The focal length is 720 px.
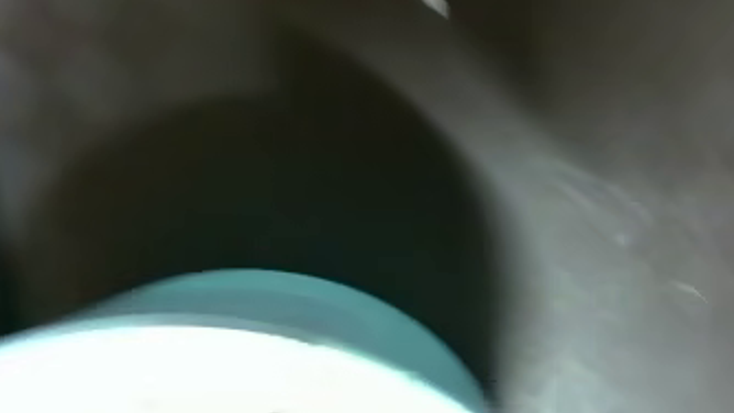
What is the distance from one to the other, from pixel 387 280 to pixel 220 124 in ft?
0.14

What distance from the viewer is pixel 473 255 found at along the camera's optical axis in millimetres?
142

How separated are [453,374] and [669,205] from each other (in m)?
0.06

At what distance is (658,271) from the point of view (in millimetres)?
139

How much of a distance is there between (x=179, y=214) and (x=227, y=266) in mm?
14

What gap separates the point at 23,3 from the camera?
13.6 centimetres

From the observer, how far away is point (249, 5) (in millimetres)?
132

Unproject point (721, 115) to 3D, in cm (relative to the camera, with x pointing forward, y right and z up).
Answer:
(12.9, 6.8, 1.8)

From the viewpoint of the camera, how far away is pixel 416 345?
0.14 metres

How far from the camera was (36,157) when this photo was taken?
14.4cm

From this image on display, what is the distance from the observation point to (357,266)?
14.4 cm

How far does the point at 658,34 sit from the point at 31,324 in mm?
135

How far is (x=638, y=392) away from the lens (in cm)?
14.7

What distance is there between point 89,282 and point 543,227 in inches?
3.56

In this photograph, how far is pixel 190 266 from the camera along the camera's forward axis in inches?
5.81

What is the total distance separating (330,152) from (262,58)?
0.02 meters

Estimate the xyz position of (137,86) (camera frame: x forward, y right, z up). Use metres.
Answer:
(0.138, -0.040, 0.021)

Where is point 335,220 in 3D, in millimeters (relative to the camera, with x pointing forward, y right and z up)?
(142, -6, -3)
